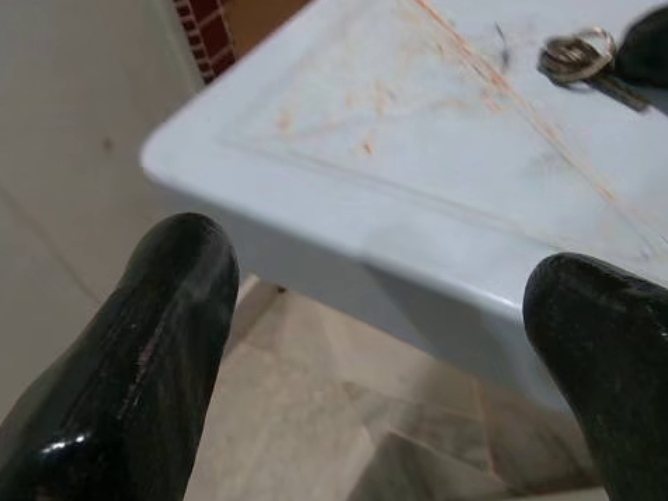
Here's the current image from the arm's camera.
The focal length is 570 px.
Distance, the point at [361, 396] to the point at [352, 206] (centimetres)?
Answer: 76.7 cm.
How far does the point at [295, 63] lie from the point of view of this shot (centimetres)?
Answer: 26.4 cm.
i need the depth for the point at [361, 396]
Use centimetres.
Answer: 91.9 cm.
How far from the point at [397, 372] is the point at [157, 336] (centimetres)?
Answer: 89.7 cm.
